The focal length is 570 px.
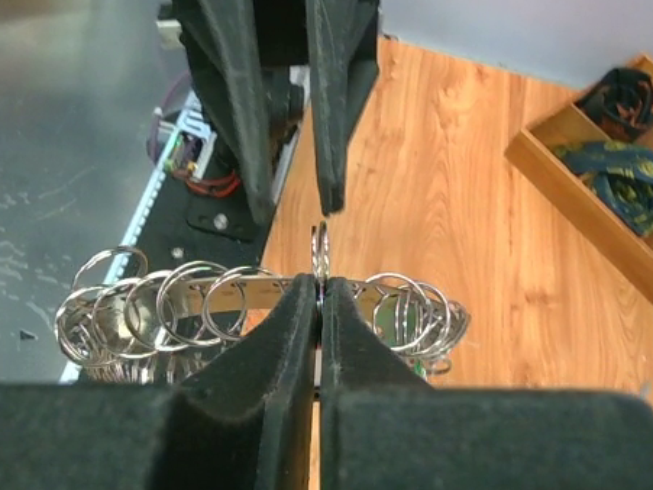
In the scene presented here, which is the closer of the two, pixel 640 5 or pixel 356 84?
pixel 356 84

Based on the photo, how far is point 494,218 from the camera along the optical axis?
0.615 meters

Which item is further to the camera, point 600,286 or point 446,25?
point 446,25

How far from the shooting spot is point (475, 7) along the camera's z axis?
2.395ft

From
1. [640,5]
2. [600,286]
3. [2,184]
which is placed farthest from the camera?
[640,5]

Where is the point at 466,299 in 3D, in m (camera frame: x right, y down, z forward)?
(0.141, 0.054, 0.563)

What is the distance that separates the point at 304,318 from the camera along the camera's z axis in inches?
4.39

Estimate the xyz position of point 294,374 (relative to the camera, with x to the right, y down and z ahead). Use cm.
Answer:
(-0.5, 1.9, 8.5)

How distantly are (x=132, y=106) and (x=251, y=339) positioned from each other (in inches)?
22.68

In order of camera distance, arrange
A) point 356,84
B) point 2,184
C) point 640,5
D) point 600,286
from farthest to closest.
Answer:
point 640,5 > point 600,286 > point 2,184 > point 356,84

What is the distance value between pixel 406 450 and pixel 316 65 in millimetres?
126

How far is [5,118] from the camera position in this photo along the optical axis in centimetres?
58.1

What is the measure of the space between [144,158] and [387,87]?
300mm

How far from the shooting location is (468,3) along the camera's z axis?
28.60 inches

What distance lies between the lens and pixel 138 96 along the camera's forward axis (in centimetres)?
62.2

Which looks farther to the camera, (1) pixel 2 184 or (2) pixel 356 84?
(1) pixel 2 184

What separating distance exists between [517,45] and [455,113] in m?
0.183

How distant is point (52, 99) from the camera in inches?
23.67

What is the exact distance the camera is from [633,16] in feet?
2.265

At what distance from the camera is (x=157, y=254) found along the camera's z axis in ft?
1.758

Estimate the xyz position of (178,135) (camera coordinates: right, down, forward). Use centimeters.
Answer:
(-15.8, -11.8, 60.4)

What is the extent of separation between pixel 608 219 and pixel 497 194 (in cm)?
11.9

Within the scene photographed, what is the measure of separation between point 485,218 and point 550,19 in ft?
1.028
